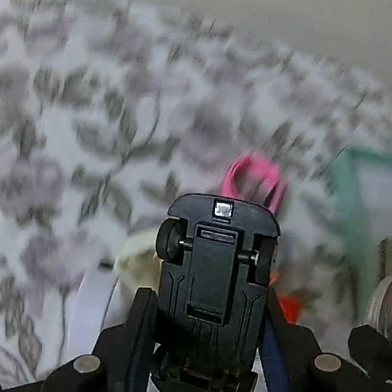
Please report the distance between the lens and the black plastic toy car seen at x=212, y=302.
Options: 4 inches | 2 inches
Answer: 4 inches
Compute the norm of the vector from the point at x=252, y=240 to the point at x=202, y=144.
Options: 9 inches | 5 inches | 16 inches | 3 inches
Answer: 9 inches
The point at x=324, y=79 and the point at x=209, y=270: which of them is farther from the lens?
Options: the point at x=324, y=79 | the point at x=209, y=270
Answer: the point at x=324, y=79
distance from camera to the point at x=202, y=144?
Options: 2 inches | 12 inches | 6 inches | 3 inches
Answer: 12 inches
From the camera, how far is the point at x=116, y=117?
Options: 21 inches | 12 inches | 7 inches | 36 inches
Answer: 12 inches
